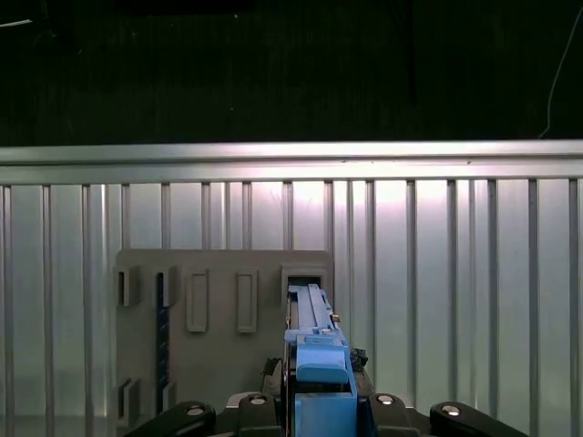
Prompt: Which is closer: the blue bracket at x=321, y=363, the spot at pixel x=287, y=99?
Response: the blue bracket at x=321, y=363

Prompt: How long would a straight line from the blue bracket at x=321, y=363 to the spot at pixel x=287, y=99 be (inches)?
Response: 43.3 inches

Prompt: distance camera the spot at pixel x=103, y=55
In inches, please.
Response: 45.2 inches

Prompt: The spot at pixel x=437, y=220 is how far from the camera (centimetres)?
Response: 34.8 centimetres

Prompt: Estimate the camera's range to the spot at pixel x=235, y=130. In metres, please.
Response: 1.142 metres

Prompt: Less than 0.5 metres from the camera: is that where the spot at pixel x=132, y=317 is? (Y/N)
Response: Y

